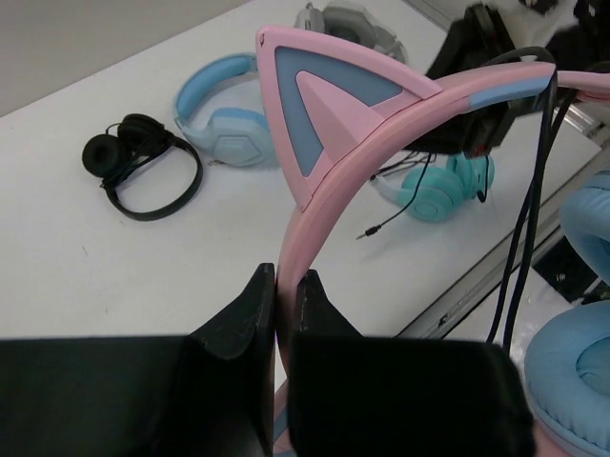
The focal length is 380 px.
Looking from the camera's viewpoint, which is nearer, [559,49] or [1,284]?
[559,49]

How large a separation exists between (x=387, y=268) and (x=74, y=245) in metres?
0.460

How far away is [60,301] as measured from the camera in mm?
511

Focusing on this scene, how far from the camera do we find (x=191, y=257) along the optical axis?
0.544m

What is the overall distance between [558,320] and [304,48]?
0.175m

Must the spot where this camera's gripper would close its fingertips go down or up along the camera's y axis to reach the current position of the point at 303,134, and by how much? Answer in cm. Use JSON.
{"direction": "up", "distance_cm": 4.4}

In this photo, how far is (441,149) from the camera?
1.060 feet

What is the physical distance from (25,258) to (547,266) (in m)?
0.761

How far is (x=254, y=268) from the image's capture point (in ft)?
1.773

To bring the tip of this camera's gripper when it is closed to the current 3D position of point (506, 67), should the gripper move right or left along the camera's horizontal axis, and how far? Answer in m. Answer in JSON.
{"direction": "right", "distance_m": 0.061}

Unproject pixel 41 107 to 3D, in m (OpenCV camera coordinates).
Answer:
(-0.465, -0.221, 0.653)

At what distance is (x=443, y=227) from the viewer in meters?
0.576

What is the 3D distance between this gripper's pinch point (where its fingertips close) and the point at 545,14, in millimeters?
238

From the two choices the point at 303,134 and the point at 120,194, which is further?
the point at 120,194

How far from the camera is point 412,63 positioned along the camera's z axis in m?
0.725

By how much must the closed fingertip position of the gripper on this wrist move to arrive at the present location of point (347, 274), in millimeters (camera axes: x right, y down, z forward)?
(67, 45, 390)

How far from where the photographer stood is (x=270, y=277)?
123 millimetres

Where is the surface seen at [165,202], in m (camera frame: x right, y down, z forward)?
(-0.217, -0.046, 0.580)

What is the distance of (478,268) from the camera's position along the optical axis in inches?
21.67

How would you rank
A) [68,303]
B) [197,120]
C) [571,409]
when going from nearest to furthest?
[571,409], [68,303], [197,120]

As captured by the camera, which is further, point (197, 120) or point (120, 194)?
point (197, 120)

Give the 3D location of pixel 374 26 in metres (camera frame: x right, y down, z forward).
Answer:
(0.123, -0.368, 0.663)

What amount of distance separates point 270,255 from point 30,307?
33.4 cm

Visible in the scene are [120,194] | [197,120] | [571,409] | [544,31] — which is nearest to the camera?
[571,409]

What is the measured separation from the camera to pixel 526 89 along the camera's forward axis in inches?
3.96

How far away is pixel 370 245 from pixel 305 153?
46.4cm

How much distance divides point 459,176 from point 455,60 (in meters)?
0.309
